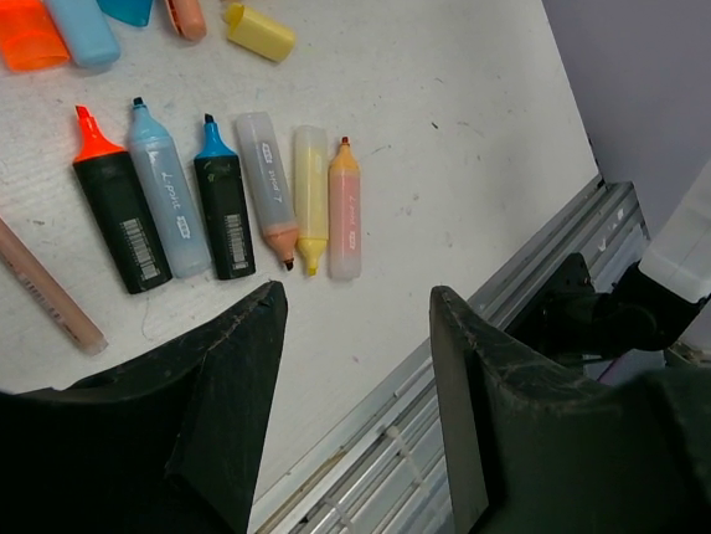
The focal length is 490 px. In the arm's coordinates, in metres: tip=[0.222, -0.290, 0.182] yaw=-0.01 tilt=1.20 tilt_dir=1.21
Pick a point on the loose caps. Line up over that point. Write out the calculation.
Loose caps: pixel (83, 22)
Spot straight below the gripper: (165, 310)
Error right in the picture ≈ -0.060 m
Error up in the picture ≈ 0.142 m
Picture right, in the arm's axes = (cos(yaw), sin(yaw)) = (cos(-0.01), sin(-0.01)) = (1.000, -0.010)
Picture up, in the arm's axes = (-sin(yaw), cos(yaw)) = (0.010, 1.000)
Move = error right * picture right + error up * picture up = -0.060 * (1.000, -0.010) + 0.142 * (0.010, 1.000) = (-0.059, 0.143) m
Target = tip + move = (0.222, -0.290) + (-0.059, 0.143) = (0.163, -0.147) m
Distance to move = sqrt((-0.059)^2 + 0.143^2) = 0.155 m
Lined up before moving (within 0.02 m)? 0.155 >= 0.02, so no
